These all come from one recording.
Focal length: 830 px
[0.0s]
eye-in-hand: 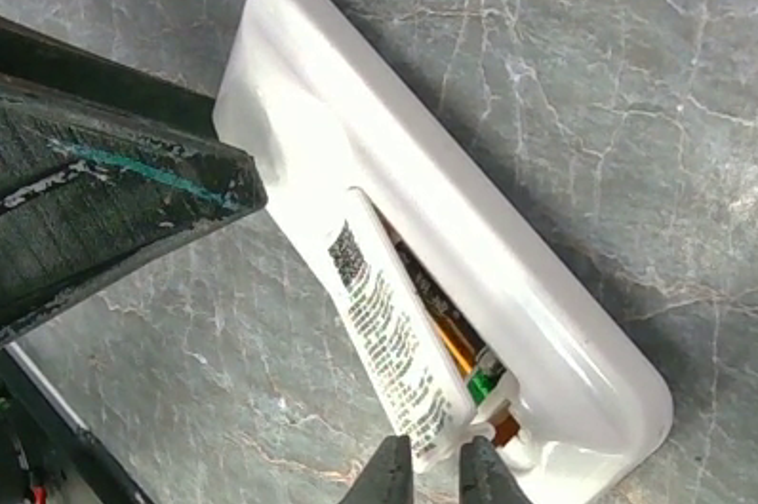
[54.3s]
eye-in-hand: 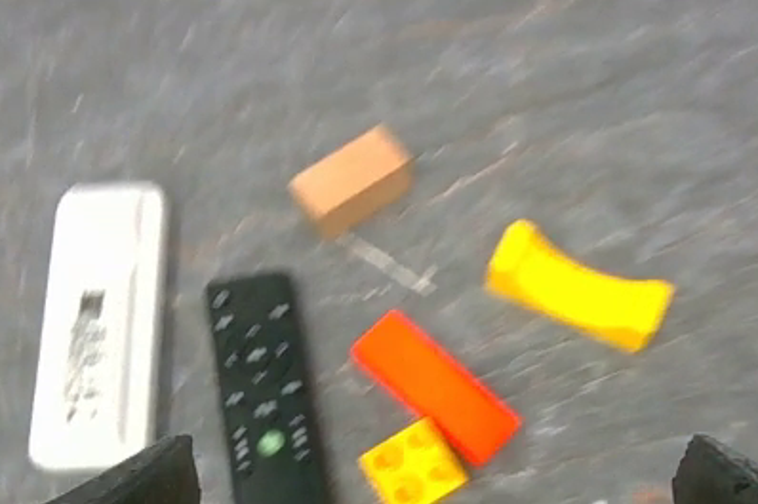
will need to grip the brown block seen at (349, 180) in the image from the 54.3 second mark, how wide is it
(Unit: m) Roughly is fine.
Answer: About 0.03 m.
